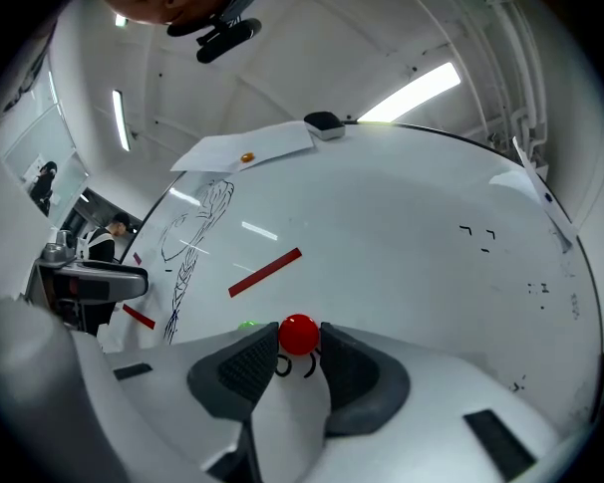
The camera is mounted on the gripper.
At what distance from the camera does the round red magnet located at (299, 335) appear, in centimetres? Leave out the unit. 10.2
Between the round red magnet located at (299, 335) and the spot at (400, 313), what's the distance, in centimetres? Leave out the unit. 7.9
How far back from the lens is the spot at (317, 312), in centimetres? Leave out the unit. 11.0
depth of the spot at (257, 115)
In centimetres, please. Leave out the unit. 190.3
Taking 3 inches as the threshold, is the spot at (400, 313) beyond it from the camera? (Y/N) Y
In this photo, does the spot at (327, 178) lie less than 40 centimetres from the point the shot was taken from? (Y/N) Y
